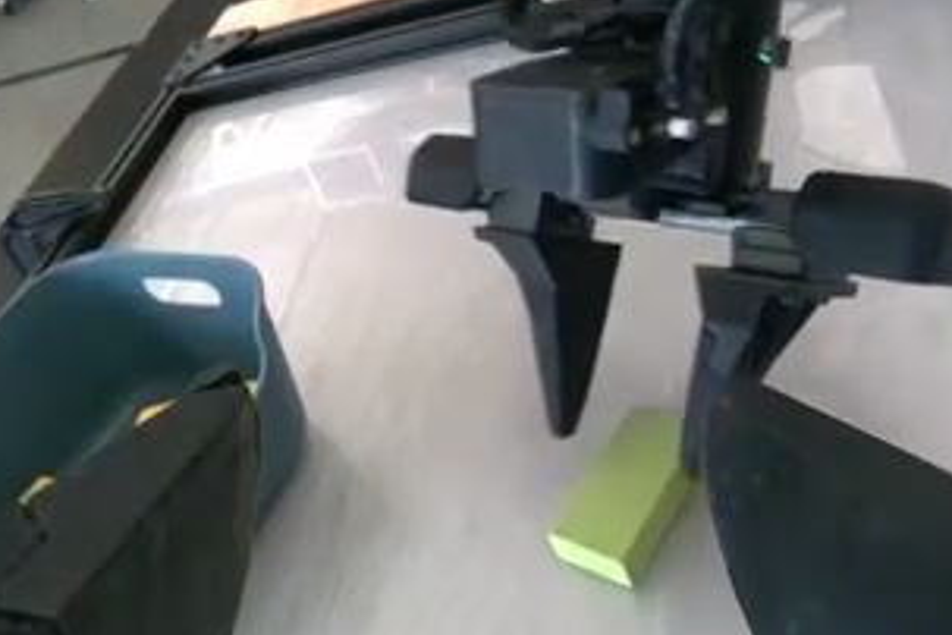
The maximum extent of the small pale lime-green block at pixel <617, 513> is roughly 0.064 meters.
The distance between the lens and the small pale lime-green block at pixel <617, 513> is 0.342 meters.
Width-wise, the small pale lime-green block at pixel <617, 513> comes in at 0.031 meters.
